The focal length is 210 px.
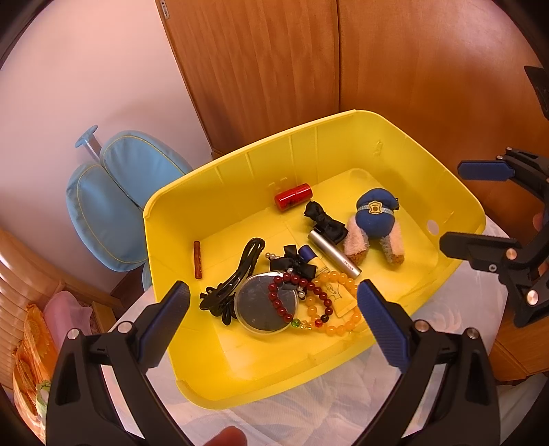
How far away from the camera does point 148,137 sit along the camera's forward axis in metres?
0.51

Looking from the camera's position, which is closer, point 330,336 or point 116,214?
point 330,336

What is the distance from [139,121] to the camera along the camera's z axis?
69.1 centimetres

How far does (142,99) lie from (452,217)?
3.389ft

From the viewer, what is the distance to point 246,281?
244mm

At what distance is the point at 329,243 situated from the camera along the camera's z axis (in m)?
0.26

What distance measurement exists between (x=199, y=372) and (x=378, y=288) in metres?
0.22

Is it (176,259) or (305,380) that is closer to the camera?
(305,380)

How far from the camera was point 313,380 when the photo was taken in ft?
0.63

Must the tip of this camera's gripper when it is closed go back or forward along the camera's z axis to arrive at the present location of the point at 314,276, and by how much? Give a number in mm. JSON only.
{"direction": "forward", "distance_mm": 106}

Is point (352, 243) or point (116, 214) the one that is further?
point (116, 214)

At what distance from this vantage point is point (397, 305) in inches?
3.12

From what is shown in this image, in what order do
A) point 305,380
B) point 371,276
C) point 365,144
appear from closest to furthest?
point 305,380
point 371,276
point 365,144

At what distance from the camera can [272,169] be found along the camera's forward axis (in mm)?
277

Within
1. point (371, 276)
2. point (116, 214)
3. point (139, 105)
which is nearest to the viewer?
point (371, 276)

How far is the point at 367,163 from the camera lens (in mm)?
322

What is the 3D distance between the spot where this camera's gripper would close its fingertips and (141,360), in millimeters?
91

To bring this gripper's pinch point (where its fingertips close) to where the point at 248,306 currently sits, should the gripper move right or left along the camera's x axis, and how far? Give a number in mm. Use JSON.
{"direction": "left", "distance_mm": 27}

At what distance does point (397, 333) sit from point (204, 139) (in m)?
1.16

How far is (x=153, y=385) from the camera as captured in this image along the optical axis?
0.654 feet

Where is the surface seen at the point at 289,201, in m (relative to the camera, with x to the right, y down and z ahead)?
(0.025, -0.034, 0.302)

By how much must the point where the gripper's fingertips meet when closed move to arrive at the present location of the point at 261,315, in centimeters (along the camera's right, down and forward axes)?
(-1.2, 6.6, 9.0)

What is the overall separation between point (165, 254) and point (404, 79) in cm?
47.2

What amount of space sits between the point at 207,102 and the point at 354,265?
2.800 feet

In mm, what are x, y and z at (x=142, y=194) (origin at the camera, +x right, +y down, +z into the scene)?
(-406, -97, 566)

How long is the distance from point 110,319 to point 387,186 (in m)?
1.30

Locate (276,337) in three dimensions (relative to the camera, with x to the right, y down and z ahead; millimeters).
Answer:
(5, 133, 224)
